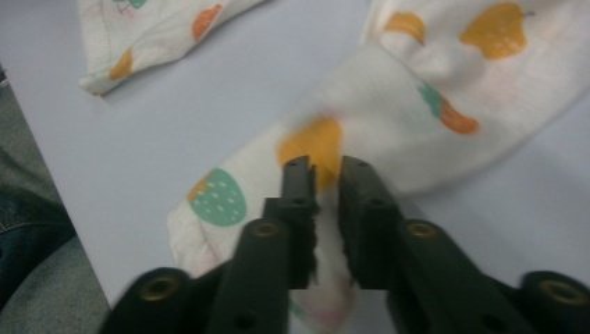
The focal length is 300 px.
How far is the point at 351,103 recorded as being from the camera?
0.445 ft

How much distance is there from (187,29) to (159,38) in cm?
1.8

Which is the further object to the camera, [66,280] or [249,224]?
[66,280]

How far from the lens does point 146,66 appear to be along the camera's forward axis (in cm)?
18.0

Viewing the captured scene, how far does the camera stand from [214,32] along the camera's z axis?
0.599ft

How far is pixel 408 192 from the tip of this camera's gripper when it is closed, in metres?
0.04

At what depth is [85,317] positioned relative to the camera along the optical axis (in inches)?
7.82

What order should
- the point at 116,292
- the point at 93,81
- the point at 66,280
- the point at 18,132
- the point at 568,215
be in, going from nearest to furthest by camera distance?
the point at 568,215
the point at 116,292
the point at 93,81
the point at 66,280
the point at 18,132

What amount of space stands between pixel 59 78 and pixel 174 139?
104mm

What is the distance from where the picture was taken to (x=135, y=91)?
0.18 metres

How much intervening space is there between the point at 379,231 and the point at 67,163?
0.18m

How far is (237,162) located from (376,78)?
0.07m

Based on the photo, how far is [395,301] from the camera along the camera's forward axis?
0.07 metres

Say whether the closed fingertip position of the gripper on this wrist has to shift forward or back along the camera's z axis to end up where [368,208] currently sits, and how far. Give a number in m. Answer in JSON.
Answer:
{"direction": "back", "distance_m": 0.037}

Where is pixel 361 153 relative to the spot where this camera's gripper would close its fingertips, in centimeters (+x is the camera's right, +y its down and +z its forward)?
(1.9, -1.2, 1.3)

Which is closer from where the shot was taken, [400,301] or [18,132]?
[400,301]

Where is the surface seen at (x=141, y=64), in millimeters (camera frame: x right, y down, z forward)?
(-92, -61, 180)

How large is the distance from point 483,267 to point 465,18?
116 millimetres

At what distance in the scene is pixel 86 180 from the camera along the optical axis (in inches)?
6.65

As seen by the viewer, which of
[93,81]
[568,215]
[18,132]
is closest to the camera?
[568,215]

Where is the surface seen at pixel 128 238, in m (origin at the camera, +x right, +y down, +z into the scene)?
(-0.084, 0.037, 0.153)

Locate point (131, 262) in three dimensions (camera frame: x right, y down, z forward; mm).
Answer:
(-81, 47, 149)

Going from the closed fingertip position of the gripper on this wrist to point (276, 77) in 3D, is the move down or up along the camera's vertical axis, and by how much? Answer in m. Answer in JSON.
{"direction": "up", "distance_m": 0.055}

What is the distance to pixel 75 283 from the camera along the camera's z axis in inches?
8.56

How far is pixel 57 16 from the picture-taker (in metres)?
0.22

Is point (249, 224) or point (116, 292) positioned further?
point (116, 292)

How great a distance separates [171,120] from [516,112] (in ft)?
0.57
